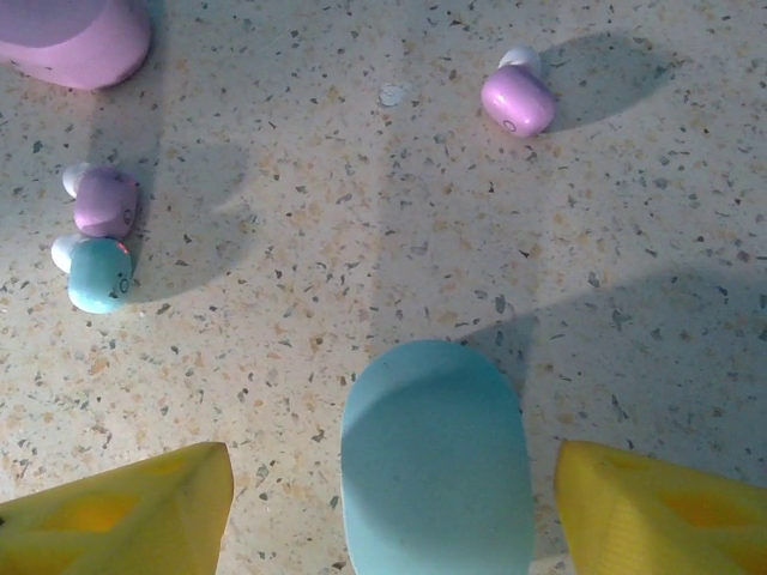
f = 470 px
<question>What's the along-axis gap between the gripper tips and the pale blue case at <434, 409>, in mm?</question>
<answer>About 10 mm, forward only.</answer>
